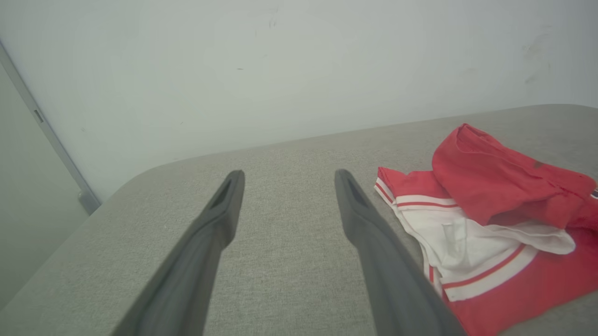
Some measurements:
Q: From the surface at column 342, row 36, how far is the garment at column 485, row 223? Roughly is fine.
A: ~54 cm
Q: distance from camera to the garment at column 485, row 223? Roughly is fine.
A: ~20 cm
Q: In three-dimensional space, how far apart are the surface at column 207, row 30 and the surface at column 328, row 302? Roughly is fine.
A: ~64 cm
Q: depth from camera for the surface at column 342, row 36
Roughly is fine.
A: ~58 cm
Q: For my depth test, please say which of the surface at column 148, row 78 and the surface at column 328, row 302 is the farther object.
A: The surface at column 148, row 78
